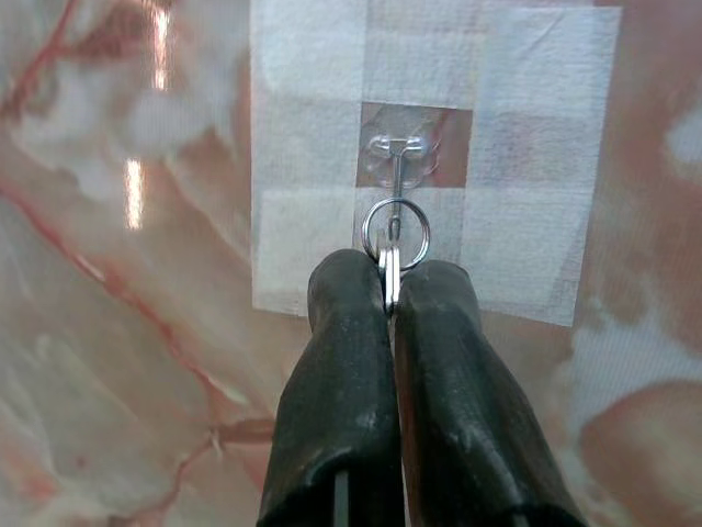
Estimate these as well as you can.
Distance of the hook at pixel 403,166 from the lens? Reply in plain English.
The distance between the lens and the hook at pixel 403,166 is 4.9 in.

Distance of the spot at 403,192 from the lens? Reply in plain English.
The distance between the lens and the spot at 403,192 is 5.0 in.

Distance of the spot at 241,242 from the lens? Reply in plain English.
The distance between the lens and the spot at 241,242 is 5.6 in.

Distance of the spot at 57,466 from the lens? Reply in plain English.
The distance between the lens and the spot at 57,466 is 7.7 in.

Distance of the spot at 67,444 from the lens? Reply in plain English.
The distance between the lens and the spot at 67,444 is 7.5 in.

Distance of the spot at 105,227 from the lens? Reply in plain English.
The distance between the lens and the spot at 105,227 is 6.0 in.

